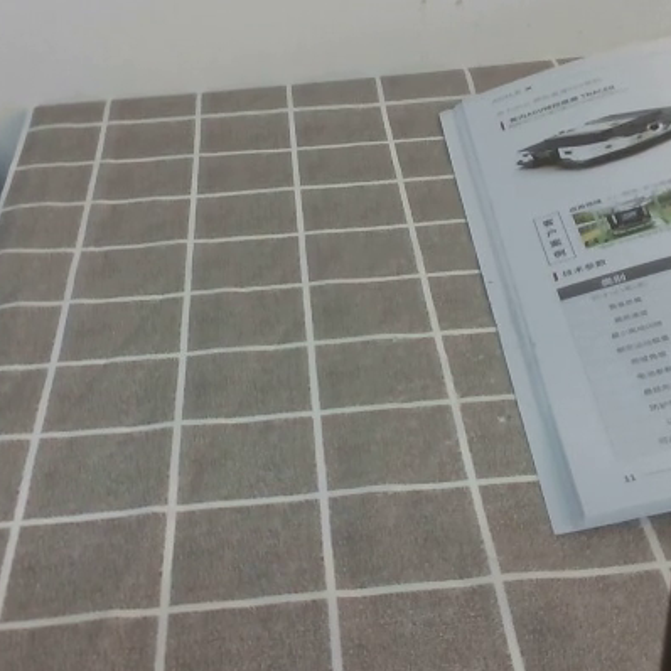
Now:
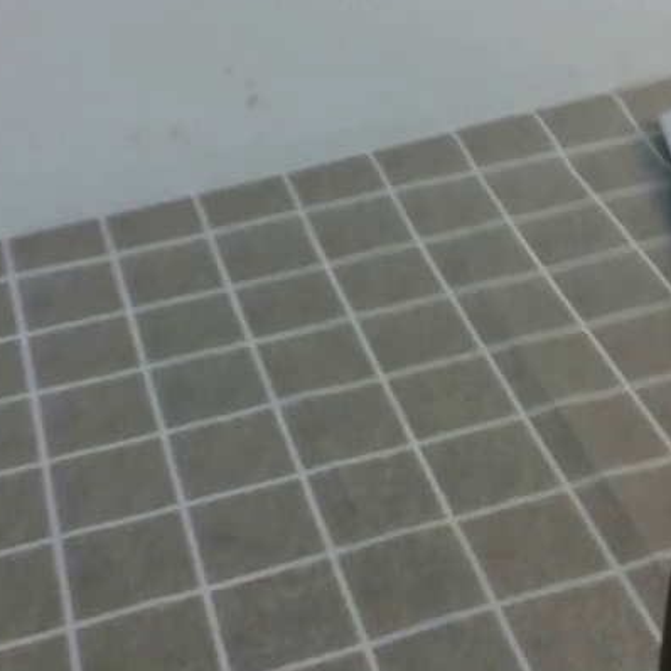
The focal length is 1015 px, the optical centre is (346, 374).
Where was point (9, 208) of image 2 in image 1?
[293, 49]
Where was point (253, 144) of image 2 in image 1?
[524, 16]
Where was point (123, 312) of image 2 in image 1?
[384, 139]
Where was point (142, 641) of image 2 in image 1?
[380, 363]
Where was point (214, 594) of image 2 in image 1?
[451, 339]
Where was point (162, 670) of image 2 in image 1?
[397, 385]
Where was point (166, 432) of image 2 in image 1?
[415, 224]
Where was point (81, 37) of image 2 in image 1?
out of view
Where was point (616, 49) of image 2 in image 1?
out of view
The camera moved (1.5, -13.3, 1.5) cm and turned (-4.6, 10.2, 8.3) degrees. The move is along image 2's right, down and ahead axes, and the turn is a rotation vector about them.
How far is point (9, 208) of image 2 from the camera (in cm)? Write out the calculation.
Same point in image 1: (293, 49)
Lens distortion: small
Without the rotation = (293, 49) rotated by (4.6, -10.2, -8.3) degrees = (48, -29)
Parallax in y = -29 - 208 = -237 px
Pixels from centre = -29 - 374 = -403 px
Depth = (focal length × move down - pixels from centre × move ahead) / parallax = (1015 × (-13.3) - (-403) × 1.5) / (-237) = (-13499.5 - (-604.5)) / (-237) = -12895 / (-237) = 54.4 cm
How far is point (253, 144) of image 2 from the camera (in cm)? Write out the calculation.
Same point in image 1: (524, 16)
Lens distortion: small
Without the rotation = (524, 16) rotated by (4.6, -10.2, -8.3) degrees = (284, -83)
Parallax in y = -83 - 144 = -227 px
Pixels from centre = -83 - 374 = -457 px
Depth = (focal length × move down - pixels from centre × move ahead) / parallax = (1015 × (-13.3) - (-457) × 1.5) / (-227) = (-13499.5 - (-685.5)) / (-227) = -12814 / (-227) = 56.4 cm
